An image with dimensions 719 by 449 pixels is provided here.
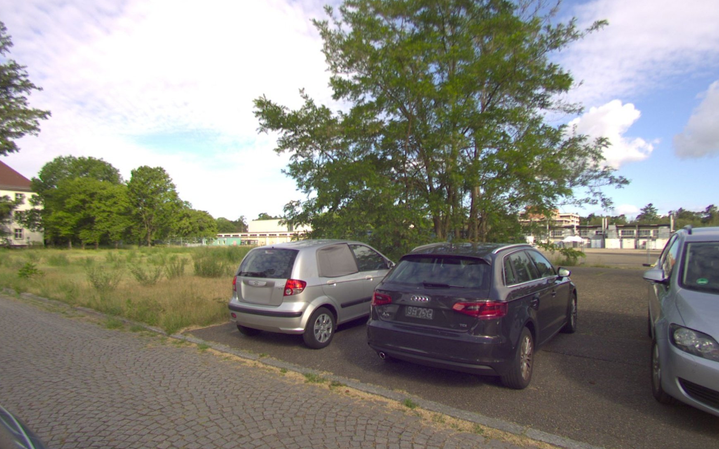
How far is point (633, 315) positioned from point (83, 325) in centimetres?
1016

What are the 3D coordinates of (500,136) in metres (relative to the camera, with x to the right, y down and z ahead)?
(3.42, -2.08, 10.12)

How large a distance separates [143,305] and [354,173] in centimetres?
545

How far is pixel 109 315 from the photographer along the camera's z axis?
8.23 metres

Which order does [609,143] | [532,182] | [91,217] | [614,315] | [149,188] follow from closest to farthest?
[614,315], [609,143], [532,182], [149,188], [91,217]

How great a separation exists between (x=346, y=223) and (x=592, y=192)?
10156 mm

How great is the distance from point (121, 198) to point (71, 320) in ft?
183

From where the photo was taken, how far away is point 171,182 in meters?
58.3

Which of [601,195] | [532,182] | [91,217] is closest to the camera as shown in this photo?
[532,182]

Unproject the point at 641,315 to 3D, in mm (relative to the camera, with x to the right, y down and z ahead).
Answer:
(5032, 1579, 7429)

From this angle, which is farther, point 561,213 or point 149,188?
point 149,188

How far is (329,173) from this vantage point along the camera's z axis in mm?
9430

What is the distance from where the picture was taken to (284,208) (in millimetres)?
10956

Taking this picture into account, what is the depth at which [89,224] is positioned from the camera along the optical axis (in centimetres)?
6767

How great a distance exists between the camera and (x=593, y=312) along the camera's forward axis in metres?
7.76

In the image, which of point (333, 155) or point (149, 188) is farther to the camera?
point (149, 188)

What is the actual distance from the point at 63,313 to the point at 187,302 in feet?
10.4

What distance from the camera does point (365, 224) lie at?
9.90m

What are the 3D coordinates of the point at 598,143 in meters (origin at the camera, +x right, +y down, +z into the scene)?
(6.01, -1.98, 10.53)

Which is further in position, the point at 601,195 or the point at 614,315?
the point at 601,195

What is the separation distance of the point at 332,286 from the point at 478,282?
7.76ft

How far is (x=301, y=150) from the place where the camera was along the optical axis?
39.2 feet

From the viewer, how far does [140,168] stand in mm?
54687
